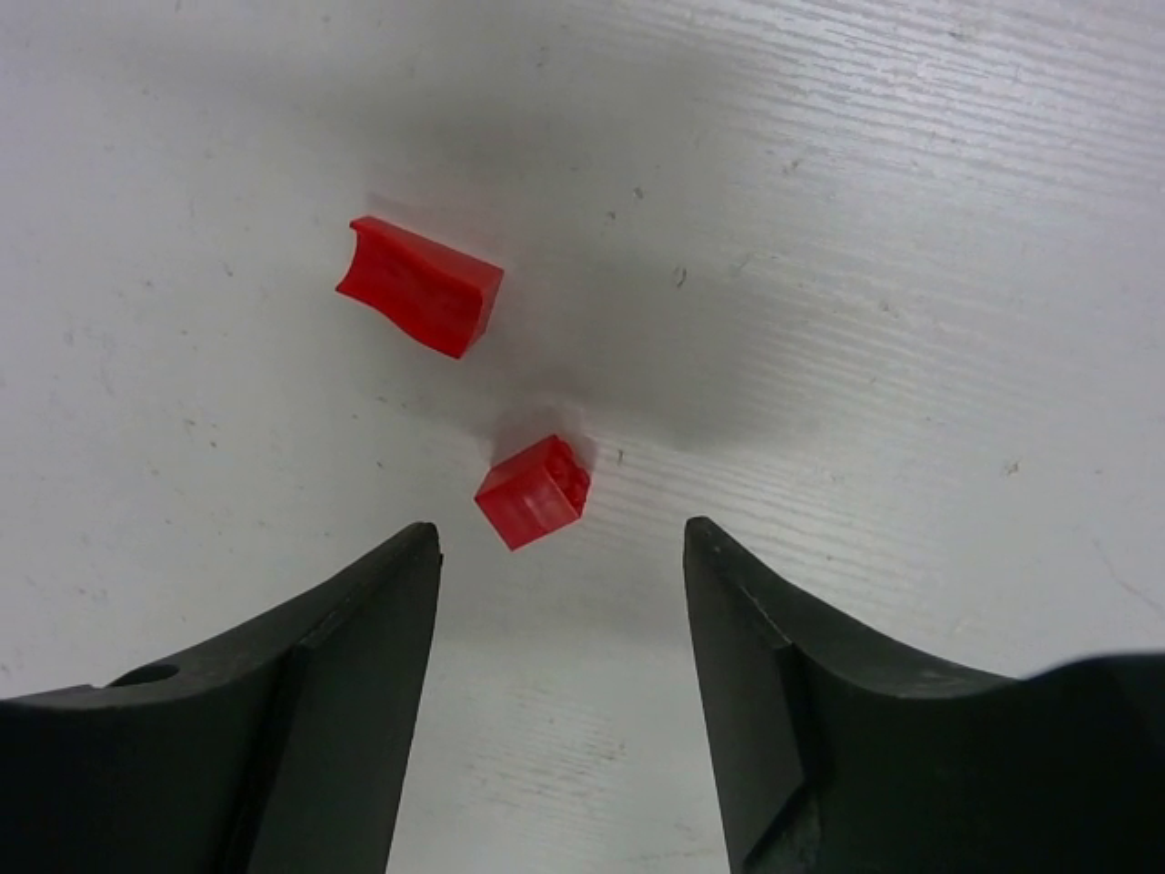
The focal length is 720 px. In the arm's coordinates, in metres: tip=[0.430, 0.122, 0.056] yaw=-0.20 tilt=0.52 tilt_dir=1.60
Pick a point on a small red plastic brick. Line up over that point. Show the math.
Small red plastic brick: at (439, 292)
Going straight down, the gripper lands at: (569, 509)
Offset right in the image ≈ -0.025 m
Offset up in the image ≈ 0.048 m
Image right, in the arm's axes = (cos(yaw), sin(yaw)) = (cos(-0.20), sin(-0.20)) = (0.980, -0.199)
Image up, in the arm's axes = (-sin(yaw), cos(yaw)) = (0.199, 0.980)
Move = offset right × image right + offset up × image up = -0.025 × (0.980, -0.199) + 0.048 × (0.199, 0.980) = (-0.015, 0.052) m
Goal = tip + move = (0.430, 0.122) + (-0.015, 0.052) = (0.415, 0.174) m
Distance to move = √((-0.015)² + 0.052²) = 0.054 m
Lined up before the move (within 0.02 m)? 0.054 ≥ 0.02, so no
